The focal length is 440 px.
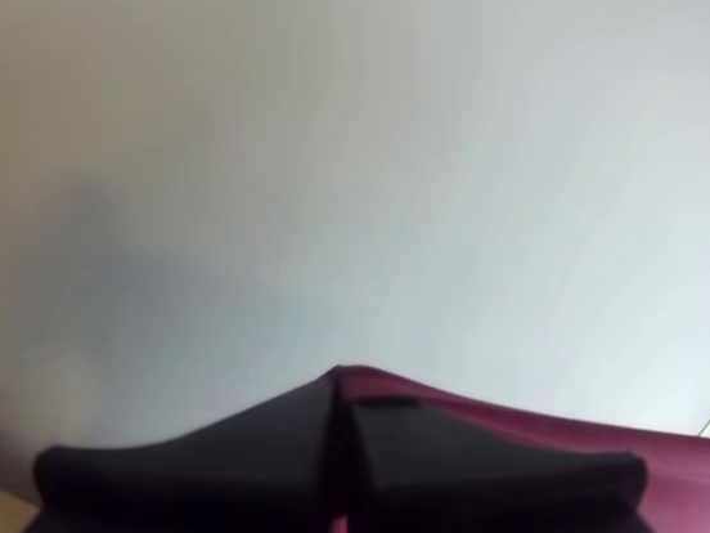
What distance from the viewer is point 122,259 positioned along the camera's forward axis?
1.125ft

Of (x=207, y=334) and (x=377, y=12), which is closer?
(x=377, y=12)

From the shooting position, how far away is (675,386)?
0.555 m

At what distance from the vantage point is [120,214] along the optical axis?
328 mm

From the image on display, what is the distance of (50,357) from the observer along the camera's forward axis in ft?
1.192

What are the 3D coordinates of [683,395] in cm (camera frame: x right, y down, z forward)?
(55.4, 21.4, 57.2)

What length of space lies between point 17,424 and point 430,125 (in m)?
0.546

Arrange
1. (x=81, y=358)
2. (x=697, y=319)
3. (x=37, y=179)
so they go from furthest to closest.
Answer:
(x=697, y=319) → (x=81, y=358) → (x=37, y=179)

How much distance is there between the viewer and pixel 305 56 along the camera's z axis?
0.311 metres

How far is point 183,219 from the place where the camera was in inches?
13.42

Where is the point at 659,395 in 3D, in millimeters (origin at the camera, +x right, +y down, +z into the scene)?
(475, 198, 551)

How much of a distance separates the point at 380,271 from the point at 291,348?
10.9 centimetres

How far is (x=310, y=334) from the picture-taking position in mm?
400

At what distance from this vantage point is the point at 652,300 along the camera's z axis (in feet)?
1.540

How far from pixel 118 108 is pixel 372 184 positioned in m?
0.216

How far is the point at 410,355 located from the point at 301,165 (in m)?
0.212

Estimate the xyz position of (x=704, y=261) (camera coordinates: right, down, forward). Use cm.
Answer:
(47.8, -0.8, 46.8)

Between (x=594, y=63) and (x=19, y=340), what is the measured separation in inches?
24.72

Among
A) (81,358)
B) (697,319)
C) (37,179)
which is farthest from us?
(697,319)

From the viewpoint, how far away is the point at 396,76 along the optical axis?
32.9 centimetres

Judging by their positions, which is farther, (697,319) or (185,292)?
(697,319)

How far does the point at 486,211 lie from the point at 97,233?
341 mm
